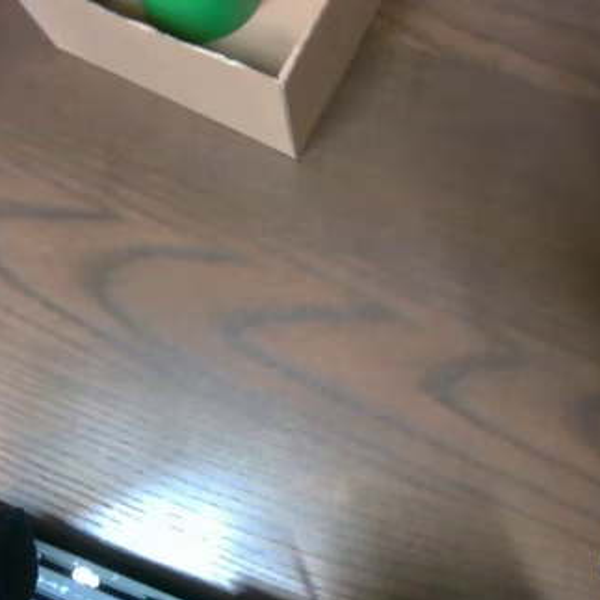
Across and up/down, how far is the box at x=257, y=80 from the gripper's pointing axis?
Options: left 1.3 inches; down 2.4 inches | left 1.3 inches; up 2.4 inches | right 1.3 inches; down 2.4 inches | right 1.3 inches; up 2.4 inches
left 1.3 inches; up 2.4 inches
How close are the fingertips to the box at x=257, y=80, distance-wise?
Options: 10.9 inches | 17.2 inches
10.9 inches
